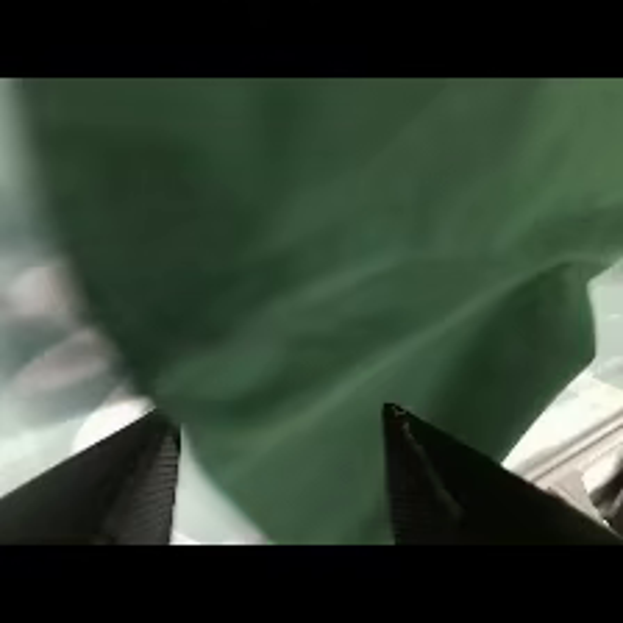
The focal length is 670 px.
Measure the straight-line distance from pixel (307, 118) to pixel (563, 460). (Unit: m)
roughly 0.344 meters
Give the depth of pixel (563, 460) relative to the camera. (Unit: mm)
roughly 417 millimeters
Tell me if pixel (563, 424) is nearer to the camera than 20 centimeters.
no
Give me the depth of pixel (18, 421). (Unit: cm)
roughly 14.6 centimeters
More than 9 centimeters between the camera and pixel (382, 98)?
yes
